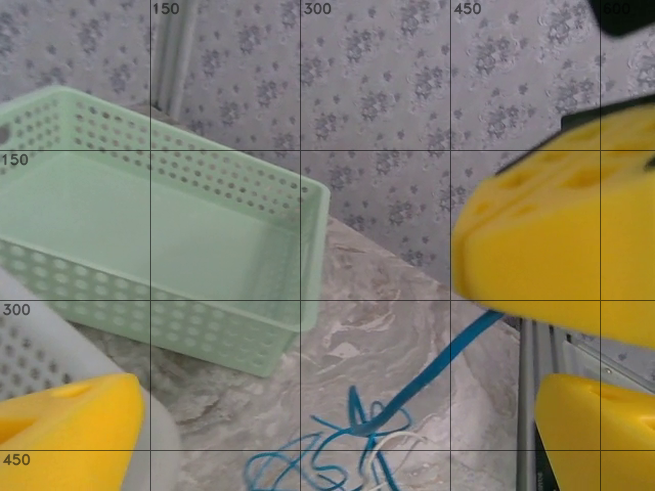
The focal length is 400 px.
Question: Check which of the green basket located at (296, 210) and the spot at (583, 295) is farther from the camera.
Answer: The green basket located at (296, 210).

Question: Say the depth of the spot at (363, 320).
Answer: 46.9 cm.

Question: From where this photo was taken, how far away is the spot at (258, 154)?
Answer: 72.0 cm.

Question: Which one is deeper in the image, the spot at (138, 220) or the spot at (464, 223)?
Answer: The spot at (138, 220).

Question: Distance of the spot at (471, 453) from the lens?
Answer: 38.1 cm.

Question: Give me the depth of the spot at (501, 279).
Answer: 8.0 cm.

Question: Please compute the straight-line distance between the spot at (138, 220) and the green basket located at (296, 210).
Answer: 18.8 cm.

